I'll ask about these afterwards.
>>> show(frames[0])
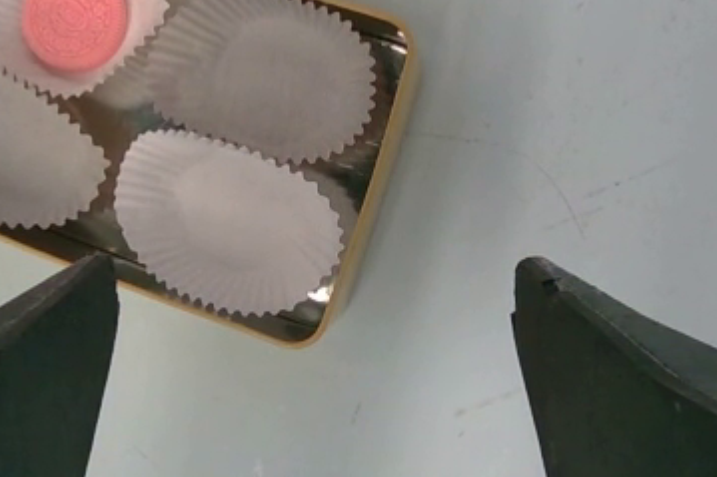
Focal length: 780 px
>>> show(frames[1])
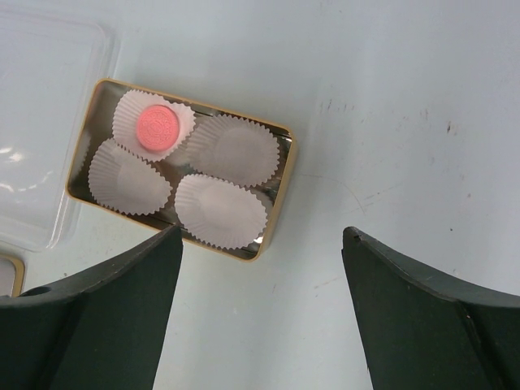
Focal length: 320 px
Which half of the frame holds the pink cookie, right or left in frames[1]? left
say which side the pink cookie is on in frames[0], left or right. left
